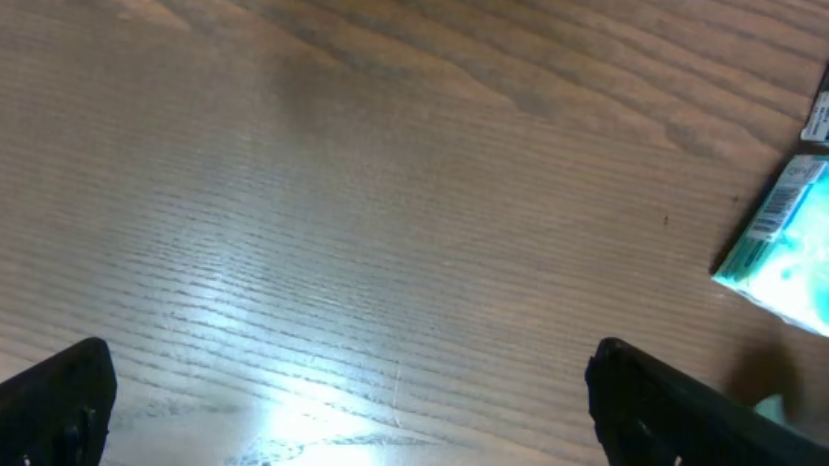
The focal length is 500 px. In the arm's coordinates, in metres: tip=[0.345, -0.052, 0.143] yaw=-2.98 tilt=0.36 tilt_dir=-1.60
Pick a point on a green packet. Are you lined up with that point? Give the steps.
Green packet: pixel (773, 269)
Where the gripper would land: (323, 228)
Error right in the picture ≈ 0.216 m
Error up in the picture ≈ -0.015 m
Picture right, in the arm's axes = (cos(yaw), sin(yaw)) = (cos(-2.98), sin(-2.98)) = (-0.987, -0.161)
Picture up, in the arm's axes = (-sin(yaw), cos(yaw)) = (0.161, -0.987)
Move = error right × picture right + error up × picture up = 0.216 × (-0.987, -0.161) + (-0.015) × (0.161, -0.987) = (-0.216, -0.020) m
New position = tip + move = (0.345, -0.052) + (-0.216, -0.020) = (0.129, -0.072) m
Length of the move = √((-0.216)² + (-0.020)²) = 0.217 m
Lined up (within 0.02 m)? 0.217 ≥ 0.02, so no
